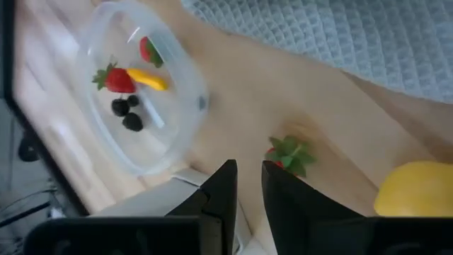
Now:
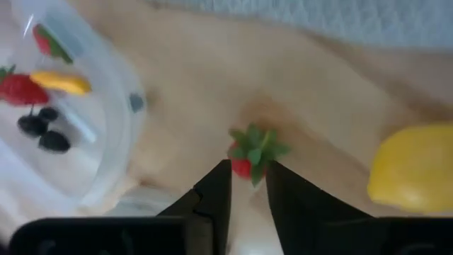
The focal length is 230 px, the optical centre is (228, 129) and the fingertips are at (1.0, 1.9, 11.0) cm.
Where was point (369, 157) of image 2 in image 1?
[381, 178]
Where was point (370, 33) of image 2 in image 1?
[394, 83]
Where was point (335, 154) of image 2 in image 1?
[352, 171]
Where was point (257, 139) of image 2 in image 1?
[290, 148]
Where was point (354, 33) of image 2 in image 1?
[381, 80]
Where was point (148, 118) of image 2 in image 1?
[207, 117]
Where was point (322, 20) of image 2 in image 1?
[356, 66]
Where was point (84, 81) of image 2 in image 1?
[165, 81]
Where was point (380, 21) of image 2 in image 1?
[402, 76]
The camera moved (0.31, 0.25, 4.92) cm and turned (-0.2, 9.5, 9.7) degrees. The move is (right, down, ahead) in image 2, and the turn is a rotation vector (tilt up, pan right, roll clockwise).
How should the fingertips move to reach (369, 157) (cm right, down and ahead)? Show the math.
Match in image 1: (381, 178)
Lens distortion: small
Corrected for the turn = (381, 178) rotated by (0.2, -9.5, -9.7) degrees = (336, 152)
Shift in x = 336 - 369 = -33 px
Pixels from centre = 336 - 228 = 108 px
Depth = (focal length × move right - pixels from centre × move ahead) / shift = (230 × 0.31 - 108 × 4.92) / (-33) = (71.3 - 531.36) / (-33) = -460.06 / (-33) = 13.9 cm
Right of the camera = (x - centre x) × depth / focal length = (369 - 228) × 13.9 / 230 = 8.5 cm
Down from the camera = (y - centre y) × depth / focal length = (157 - 129) × 13.9 / 230 = 1.7 cm
From the fingertips = (right, down, depth) - fingertips = (8.5, 1.7, 13.9) - (1.0, 1.9, 11.0) = (7.5, -0.2, 2.9) cm
Between the fingers? no
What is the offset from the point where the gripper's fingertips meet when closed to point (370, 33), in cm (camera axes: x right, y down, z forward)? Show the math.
Match in image 1: (394, 83)
Lens distortion: small
Corrected for the turn = (394, 83) rotated by (0.2, -9.5, -9.7) degrees = (333, 65)
Shift in x = 333 - 370 = -37 px
Pixels from centre = 333 - 228 = 105 px
Depth = (focal length × move right - pixels from centre × move ahead) / shift = (230 × 0.31 - 105 × 4.92) / (-37) = (71.3 - 516.6) / (-37) = -445.3 / (-37) = 12.0 cm
Right of the camera = (x - centre x) × depth / focal length = (370 - 228) × 12.0 / 230 = 7.4 cm
Down from the camera = (y - centre y) × depth / focal length = (33 - 129) × 12.0 / 230 = -5.0 cm
From the fingertips = (right, down, depth) - fingertips = (7.4, -5.0, 12.0) - (1.0, 1.9, 11.0) = (6.4, -6.9, 1.0) cm
Between the fingers? no
